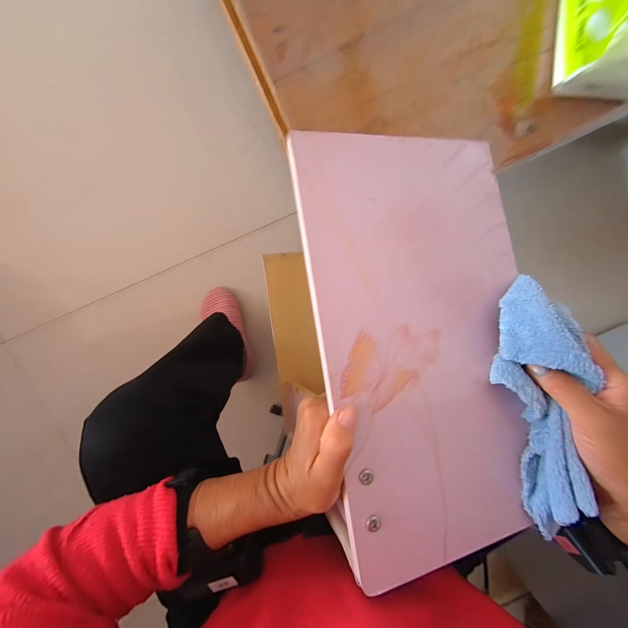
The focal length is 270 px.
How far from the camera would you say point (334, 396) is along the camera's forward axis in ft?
0.65

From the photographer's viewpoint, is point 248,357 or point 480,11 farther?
point 248,357

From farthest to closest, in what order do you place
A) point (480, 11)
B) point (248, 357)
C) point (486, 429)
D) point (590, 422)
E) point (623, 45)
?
point (248, 357) > point (480, 11) > point (623, 45) > point (486, 429) > point (590, 422)

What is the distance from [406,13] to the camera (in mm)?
306

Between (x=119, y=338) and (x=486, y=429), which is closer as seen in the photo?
(x=486, y=429)

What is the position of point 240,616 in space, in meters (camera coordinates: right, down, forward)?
(-0.054, 0.221, 0.200)

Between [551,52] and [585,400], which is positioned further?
[551,52]

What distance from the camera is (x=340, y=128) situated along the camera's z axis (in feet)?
1.03

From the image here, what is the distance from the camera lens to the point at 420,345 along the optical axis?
0.726 ft

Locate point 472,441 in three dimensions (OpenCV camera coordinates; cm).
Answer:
(14.0, 11.2, 24.1)

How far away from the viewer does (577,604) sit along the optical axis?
0.60 m

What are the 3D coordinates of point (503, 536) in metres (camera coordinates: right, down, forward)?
(0.155, 0.181, 0.223)

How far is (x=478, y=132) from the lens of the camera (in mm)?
324

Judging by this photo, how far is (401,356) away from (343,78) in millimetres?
317

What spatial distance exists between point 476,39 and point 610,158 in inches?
31.55

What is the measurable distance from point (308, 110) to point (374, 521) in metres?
0.40

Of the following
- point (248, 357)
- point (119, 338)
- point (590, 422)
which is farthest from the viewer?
point (119, 338)

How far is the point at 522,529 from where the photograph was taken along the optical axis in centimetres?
22.2

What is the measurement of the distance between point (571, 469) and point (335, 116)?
39.8 centimetres

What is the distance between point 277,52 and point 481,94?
9.45 inches

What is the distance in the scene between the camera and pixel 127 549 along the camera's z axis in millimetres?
200

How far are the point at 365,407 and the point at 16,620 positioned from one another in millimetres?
251

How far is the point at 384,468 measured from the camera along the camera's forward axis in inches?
7.94
